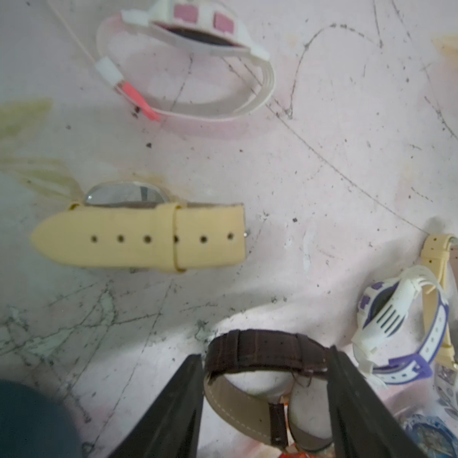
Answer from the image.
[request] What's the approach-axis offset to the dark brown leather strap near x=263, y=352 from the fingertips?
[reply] 12 millimeters.
